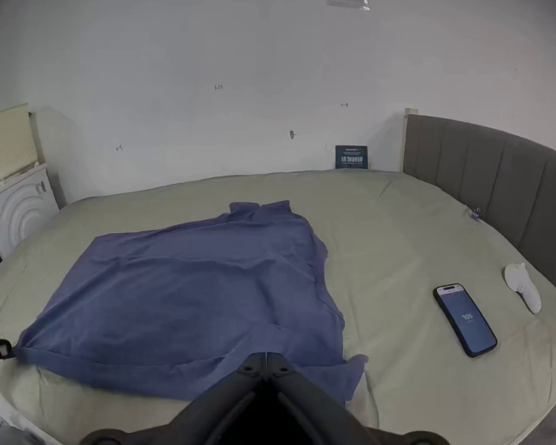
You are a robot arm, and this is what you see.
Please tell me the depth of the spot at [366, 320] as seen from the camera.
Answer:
31.8 centimetres
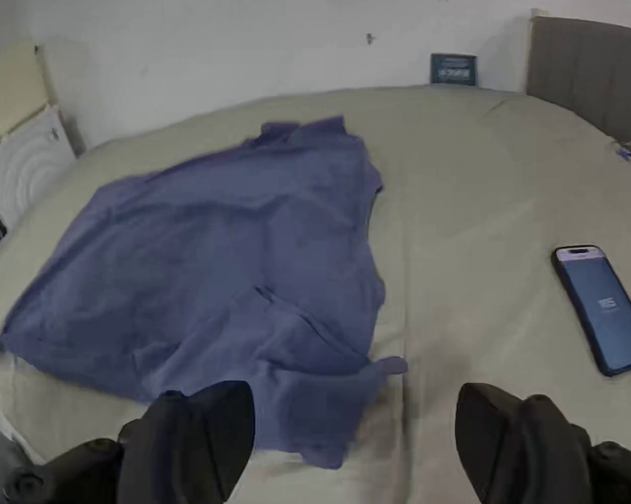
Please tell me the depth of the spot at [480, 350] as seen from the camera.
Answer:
19.2 centimetres
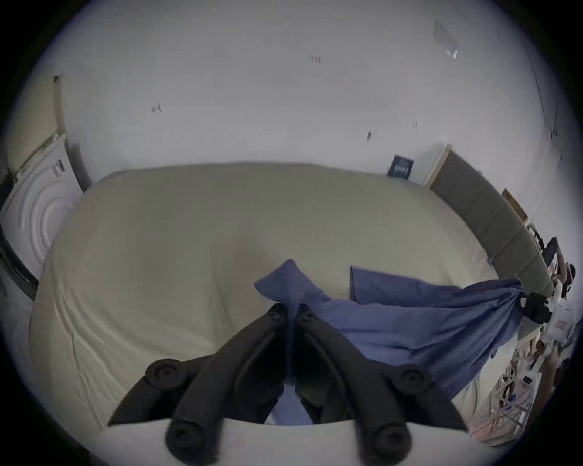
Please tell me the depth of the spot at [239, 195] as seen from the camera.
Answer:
52.5 centimetres
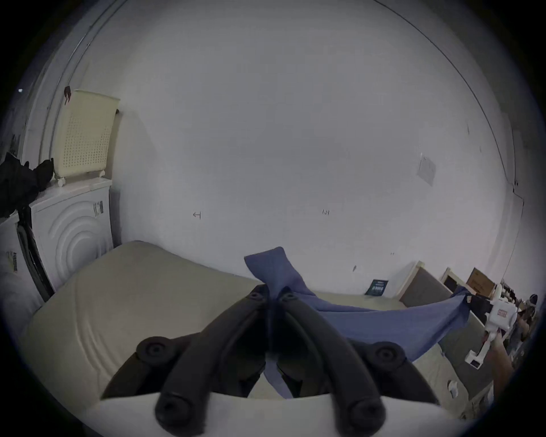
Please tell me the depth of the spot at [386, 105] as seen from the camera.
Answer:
62.7 centimetres
